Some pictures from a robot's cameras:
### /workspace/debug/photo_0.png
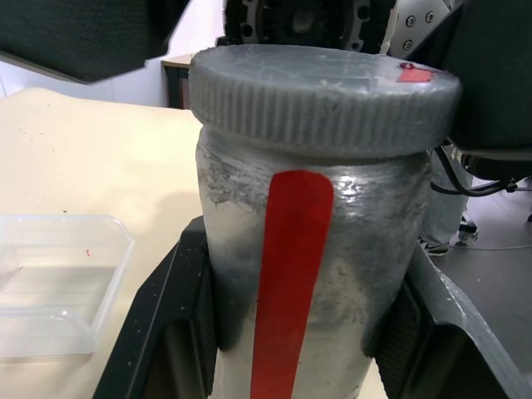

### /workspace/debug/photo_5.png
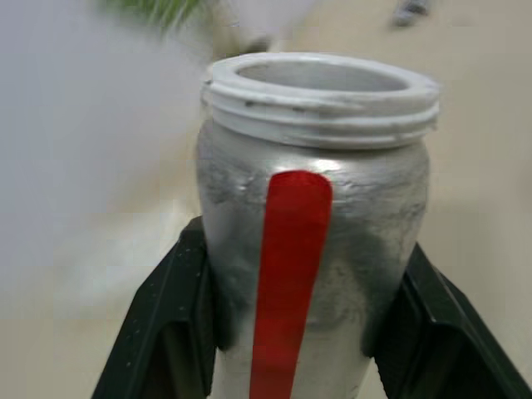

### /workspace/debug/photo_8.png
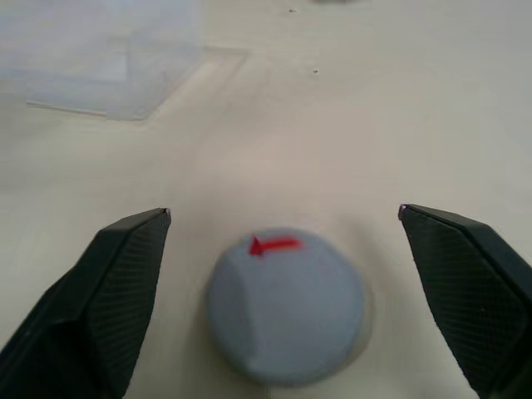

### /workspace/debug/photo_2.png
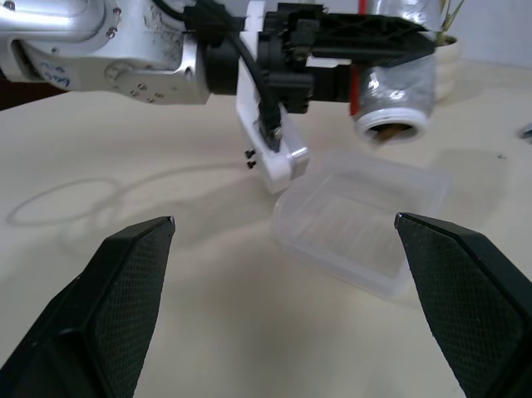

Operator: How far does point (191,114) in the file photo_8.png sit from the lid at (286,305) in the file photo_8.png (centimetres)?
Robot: About 16.1 centimetres.
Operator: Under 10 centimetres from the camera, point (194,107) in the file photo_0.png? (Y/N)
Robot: Y
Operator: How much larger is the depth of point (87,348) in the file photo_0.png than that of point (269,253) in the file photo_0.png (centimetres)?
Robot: By about 14.5 centimetres.
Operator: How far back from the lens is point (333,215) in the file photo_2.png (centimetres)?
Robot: Maybe 28.4 centimetres.
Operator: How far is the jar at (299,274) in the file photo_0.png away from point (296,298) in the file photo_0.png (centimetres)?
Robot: The distance is about 0.5 centimetres.
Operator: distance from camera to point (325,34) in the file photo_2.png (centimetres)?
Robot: Around 16.7 centimetres.
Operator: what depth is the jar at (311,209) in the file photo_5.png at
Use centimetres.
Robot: Looks like 5.4 centimetres.
